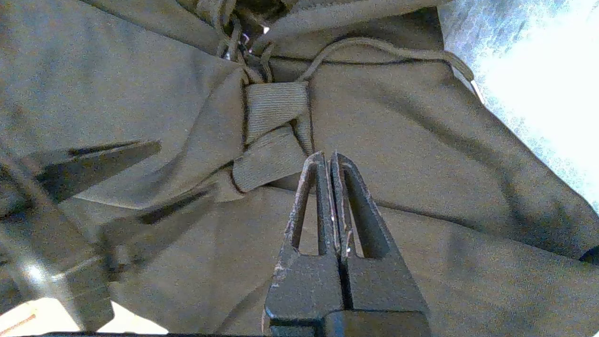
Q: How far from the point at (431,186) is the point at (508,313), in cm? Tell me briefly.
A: As the crow flies, the point at (508,313) to the point at (431,186) is 9.1 cm.
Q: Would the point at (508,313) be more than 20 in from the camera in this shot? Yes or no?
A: no
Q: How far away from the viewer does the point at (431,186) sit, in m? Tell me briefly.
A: From the lens, the point at (431,186) is about 0.214 m away.
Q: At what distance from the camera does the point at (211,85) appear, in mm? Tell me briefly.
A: From the lens, the point at (211,85) is about 236 mm away.
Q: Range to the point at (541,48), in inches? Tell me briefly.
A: The point at (541,48) lies at roughly 7.7 in from the camera.
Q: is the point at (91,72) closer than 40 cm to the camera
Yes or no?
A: yes
